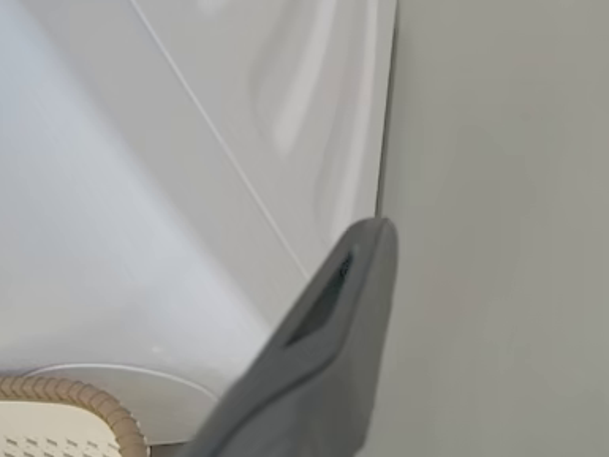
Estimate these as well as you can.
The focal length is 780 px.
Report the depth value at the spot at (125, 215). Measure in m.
0.347 meters
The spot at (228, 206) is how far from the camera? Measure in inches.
15.3 inches
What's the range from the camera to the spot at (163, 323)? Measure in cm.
41.6 centimeters
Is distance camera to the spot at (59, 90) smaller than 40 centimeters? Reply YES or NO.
YES
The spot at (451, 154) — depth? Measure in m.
0.655 meters
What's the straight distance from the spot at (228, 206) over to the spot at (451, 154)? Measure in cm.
31.4 centimeters
